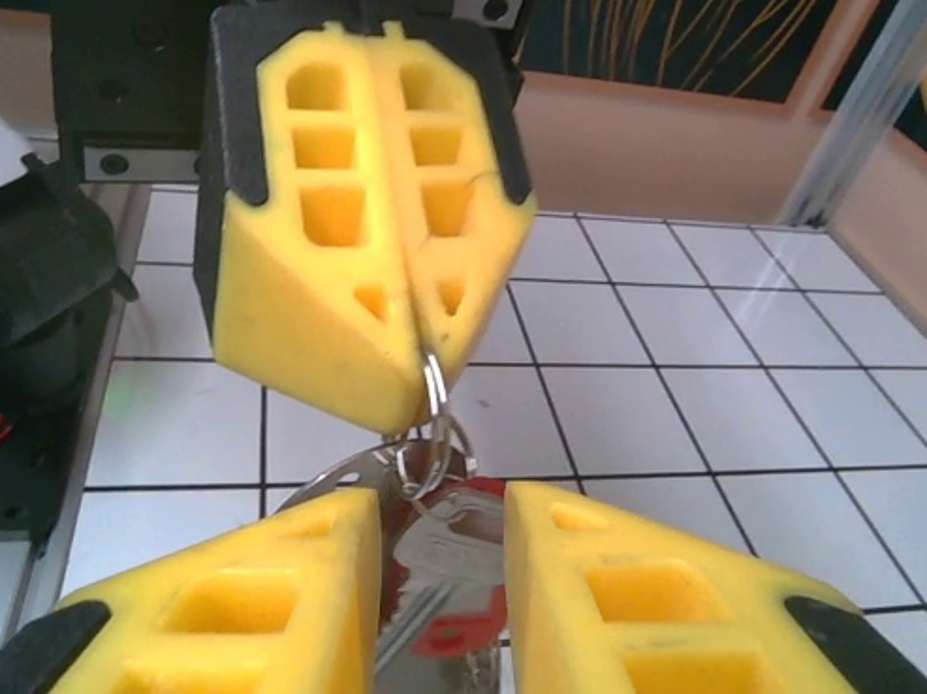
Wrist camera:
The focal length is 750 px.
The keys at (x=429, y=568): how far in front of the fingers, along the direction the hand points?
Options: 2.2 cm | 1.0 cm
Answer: 1.0 cm
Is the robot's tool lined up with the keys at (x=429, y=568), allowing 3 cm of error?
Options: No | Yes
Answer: Yes
